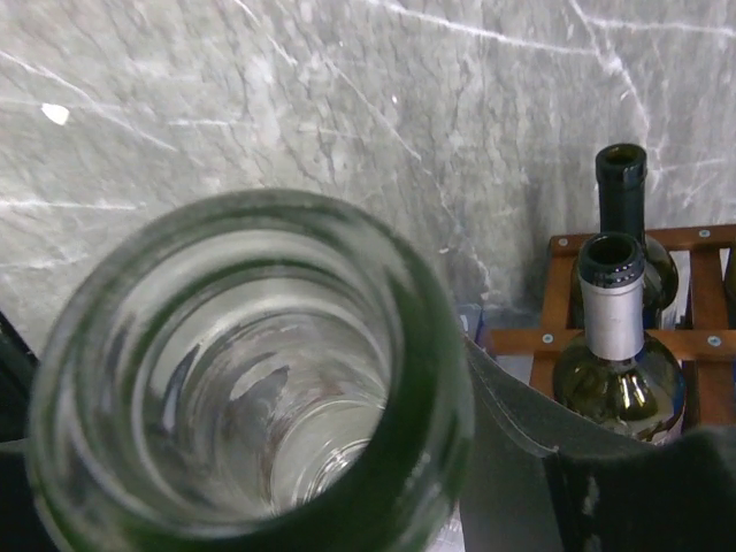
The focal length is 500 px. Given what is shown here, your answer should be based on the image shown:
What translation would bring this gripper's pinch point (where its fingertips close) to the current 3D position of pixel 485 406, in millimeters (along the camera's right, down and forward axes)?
(23, 5, -63)

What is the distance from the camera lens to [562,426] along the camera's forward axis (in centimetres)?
7.5

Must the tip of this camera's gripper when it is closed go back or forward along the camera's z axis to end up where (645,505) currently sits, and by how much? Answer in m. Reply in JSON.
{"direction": "back", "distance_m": 0.113}

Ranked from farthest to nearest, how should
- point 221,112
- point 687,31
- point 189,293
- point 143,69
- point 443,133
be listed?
point 687,31 → point 443,133 → point 221,112 → point 143,69 → point 189,293

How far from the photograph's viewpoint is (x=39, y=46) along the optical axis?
0.737 feet

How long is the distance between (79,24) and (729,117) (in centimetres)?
52.2

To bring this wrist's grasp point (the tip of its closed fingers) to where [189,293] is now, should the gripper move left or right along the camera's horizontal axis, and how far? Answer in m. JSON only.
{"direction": "left", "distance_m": 0.022}

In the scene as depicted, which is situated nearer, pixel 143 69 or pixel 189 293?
pixel 189 293

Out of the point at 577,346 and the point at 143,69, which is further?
the point at 577,346

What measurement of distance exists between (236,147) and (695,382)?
321 millimetres

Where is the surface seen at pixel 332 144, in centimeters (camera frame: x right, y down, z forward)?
(-2.2, -8.1, 30.7)

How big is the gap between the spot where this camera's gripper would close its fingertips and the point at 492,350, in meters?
0.246

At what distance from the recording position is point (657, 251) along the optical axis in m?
0.353

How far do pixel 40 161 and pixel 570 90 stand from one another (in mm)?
340

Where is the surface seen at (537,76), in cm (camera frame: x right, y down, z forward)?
(11.8, -13.9, 34.2)

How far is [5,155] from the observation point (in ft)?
0.790

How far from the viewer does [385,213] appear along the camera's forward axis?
35.0cm

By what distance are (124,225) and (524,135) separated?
276mm

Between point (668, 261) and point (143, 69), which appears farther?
point (668, 261)

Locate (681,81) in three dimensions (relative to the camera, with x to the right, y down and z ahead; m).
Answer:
(0.259, -0.161, 0.402)

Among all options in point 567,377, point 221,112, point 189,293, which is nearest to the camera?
point 189,293

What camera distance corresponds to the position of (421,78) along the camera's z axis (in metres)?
0.307

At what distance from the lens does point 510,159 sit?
1.217 feet

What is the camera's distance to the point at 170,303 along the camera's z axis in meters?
0.068

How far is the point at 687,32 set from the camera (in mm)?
378

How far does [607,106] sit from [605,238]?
0.673 ft

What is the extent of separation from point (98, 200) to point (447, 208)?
0.228 m
